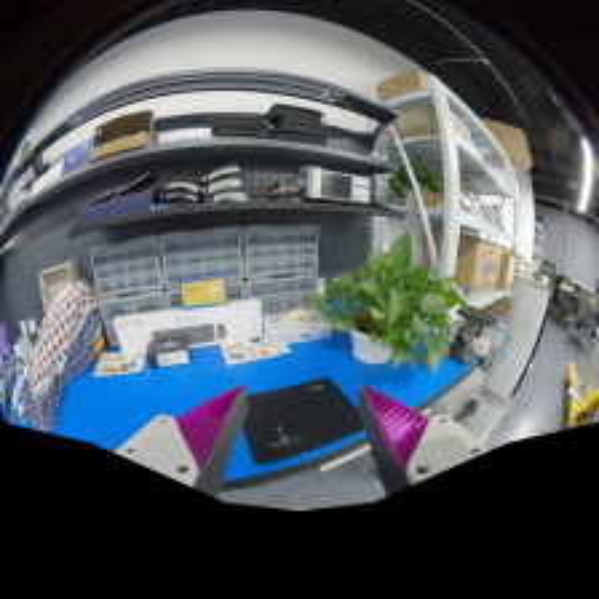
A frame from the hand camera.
Q1. Please tell me whether the blue table cover at <135, 397> or the surface at <225, 143> is farther from the camera.
A1. the surface at <225, 143>

